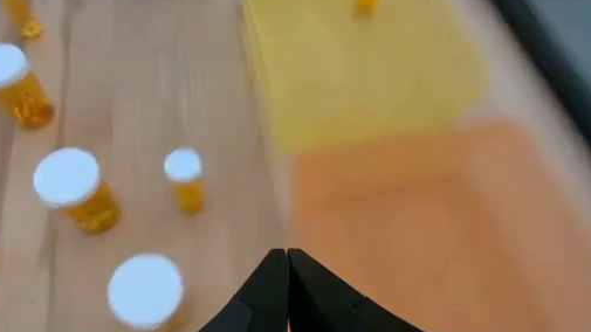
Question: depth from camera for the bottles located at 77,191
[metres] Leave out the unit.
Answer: 0.257

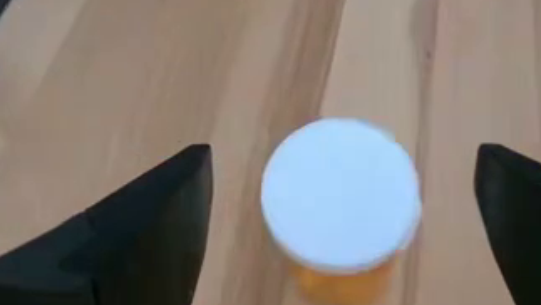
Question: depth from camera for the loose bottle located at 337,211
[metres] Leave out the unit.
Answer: 0.148

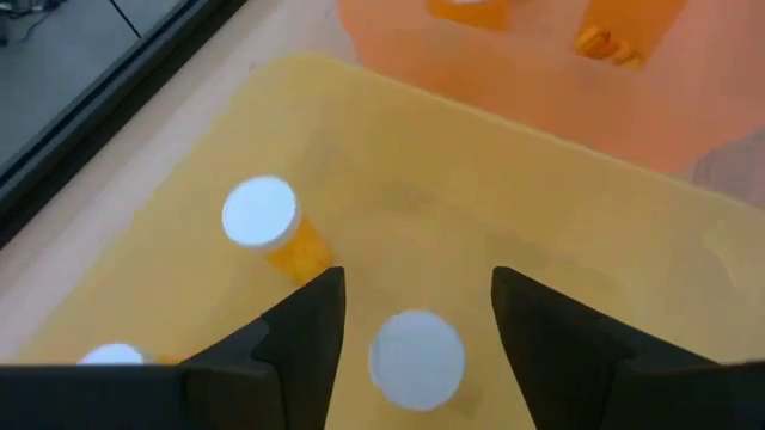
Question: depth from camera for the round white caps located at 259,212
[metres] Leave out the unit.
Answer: 0.130

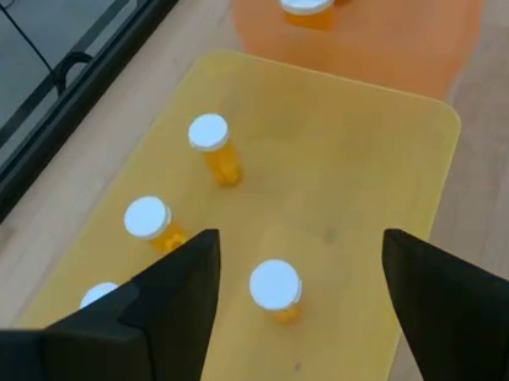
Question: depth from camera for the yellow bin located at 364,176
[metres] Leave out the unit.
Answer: 0.300

